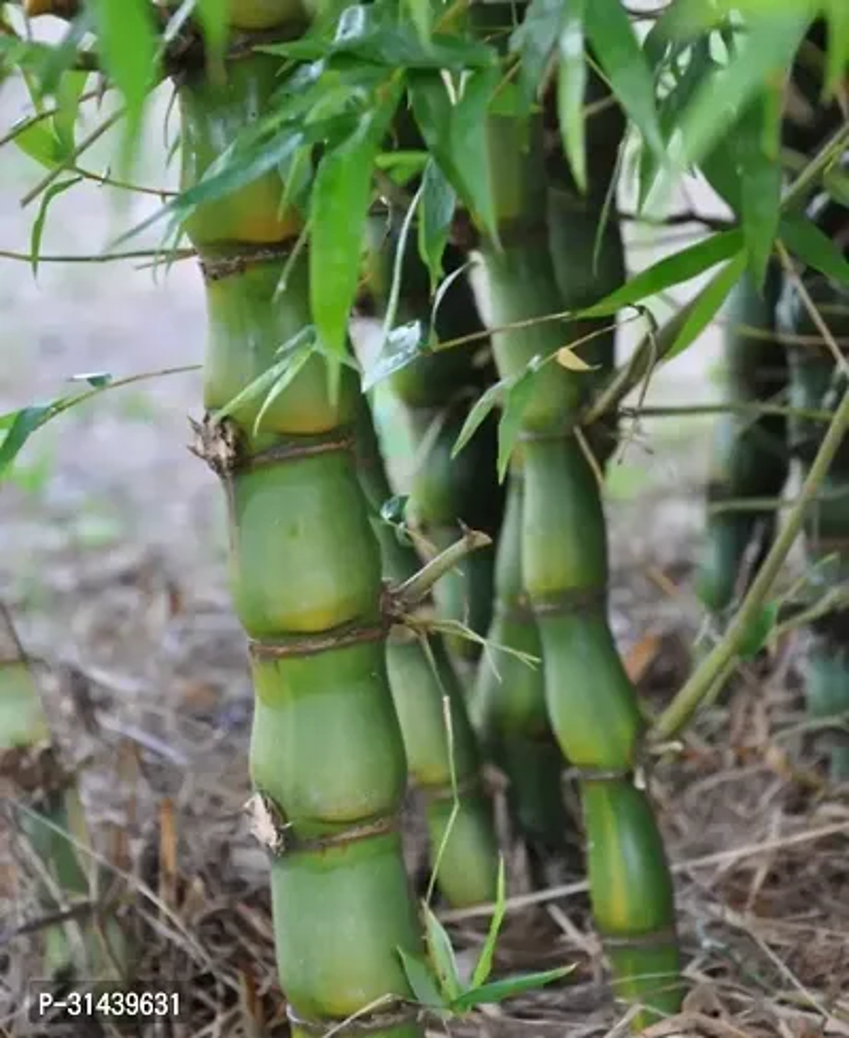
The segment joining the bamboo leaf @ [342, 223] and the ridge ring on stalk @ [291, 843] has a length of 33.6 centimetres.
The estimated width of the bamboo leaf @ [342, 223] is 1.9 centimetres.
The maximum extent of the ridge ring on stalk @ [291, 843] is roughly 6.4 centimetres.
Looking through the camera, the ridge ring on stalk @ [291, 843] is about 107.6 centimetres away.
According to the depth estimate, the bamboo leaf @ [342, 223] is 85.4 centimetres from the camera.
